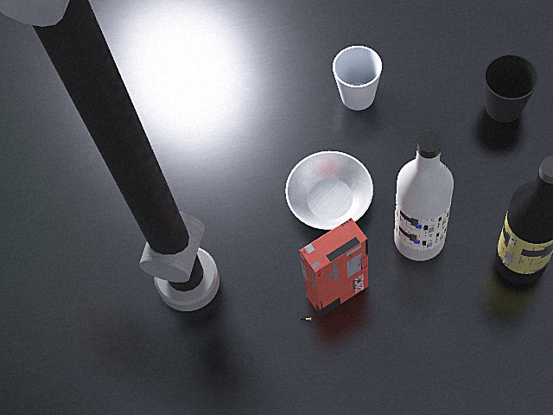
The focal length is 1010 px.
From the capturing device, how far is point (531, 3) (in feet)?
5.56

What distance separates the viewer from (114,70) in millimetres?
1000

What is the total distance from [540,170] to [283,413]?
0.50 meters

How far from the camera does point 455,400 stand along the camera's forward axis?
4.665 ft

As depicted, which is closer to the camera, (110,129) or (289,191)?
(110,129)

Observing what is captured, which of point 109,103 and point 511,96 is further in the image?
point 511,96

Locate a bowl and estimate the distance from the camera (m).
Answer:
(328, 189), 1.575 m

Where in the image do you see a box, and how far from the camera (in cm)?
(335,266), 135.8 cm

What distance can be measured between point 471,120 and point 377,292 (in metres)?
0.33

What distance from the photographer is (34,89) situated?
1.71 meters

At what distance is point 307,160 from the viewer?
61.64 inches

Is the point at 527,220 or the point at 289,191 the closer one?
the point at 527,220

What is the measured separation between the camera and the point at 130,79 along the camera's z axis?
5.572 feet

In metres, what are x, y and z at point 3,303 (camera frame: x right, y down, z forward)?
(-0.418, 0.147, 1.544)

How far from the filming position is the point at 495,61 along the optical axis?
155.5 centimetres

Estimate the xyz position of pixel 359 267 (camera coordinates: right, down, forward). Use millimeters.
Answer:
(117, 84, 1417)

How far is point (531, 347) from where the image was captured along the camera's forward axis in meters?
1.45

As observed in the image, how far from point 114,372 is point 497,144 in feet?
2.25

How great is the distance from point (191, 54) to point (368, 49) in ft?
1.04
